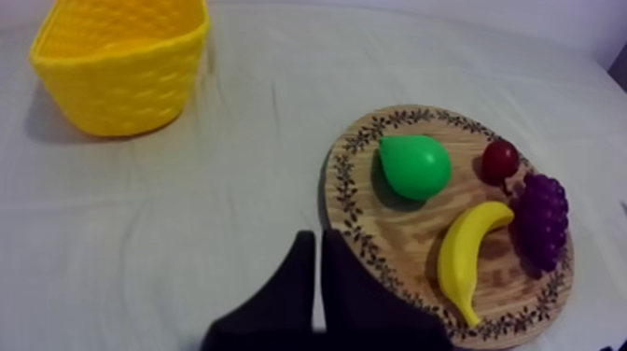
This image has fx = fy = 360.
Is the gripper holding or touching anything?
The gripper does not appear to be holding any object.
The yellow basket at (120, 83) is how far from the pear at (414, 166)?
0.289 metres
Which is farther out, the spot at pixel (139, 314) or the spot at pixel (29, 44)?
the spot at pixel (29, 44)
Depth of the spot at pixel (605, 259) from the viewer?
0.345 metres
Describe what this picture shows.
A dark gripper reaches over a pale cloth surface with a yellow basket and a round wooden board that holds a toy-like banana, a bunch of purple grapes, a green pear-like fruit and a small red fruit.
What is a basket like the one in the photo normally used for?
It is normally used for holding or carrying small items.
